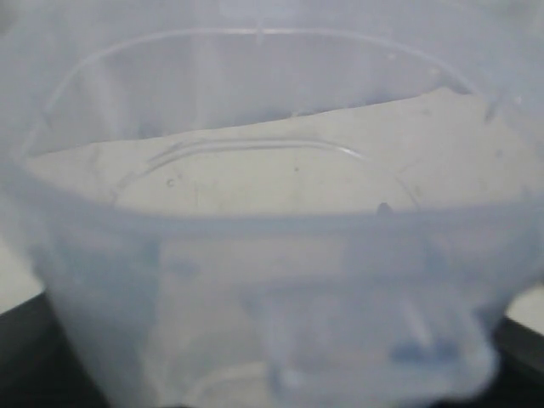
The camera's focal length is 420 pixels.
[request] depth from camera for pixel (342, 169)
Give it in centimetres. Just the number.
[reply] 41.0
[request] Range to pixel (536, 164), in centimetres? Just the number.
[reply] 44.1
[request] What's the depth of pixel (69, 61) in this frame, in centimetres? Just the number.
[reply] 38.3
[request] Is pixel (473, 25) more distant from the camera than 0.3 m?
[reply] yes
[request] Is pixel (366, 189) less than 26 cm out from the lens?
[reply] no
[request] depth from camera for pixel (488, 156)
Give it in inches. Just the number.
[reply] 17.7
